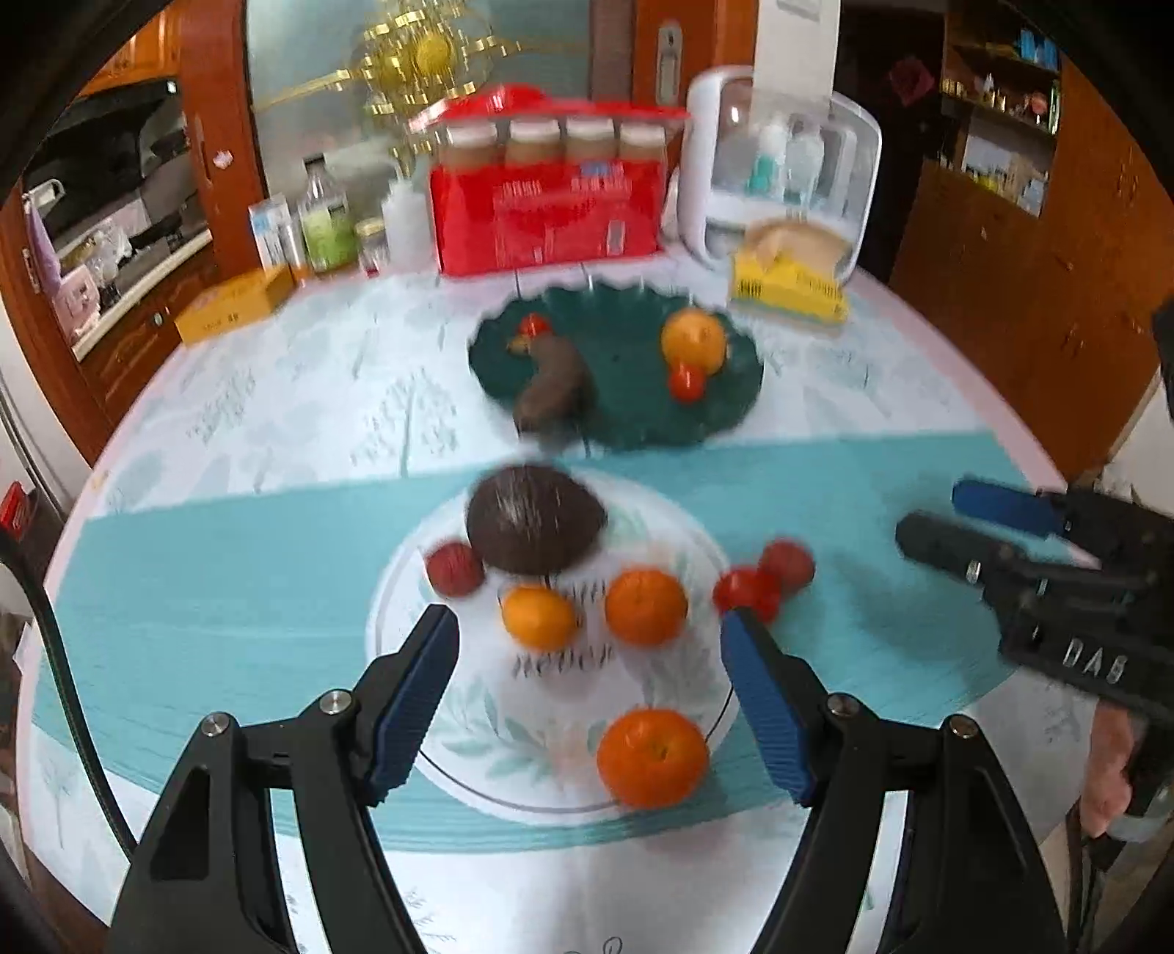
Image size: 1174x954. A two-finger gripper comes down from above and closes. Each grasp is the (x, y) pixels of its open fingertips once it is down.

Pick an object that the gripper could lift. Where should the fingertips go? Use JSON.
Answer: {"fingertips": [[587, 613], [692, 604]]}

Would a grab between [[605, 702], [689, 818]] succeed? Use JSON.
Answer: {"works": true}

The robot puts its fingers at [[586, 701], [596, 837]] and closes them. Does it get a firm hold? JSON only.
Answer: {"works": false, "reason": "slips"}

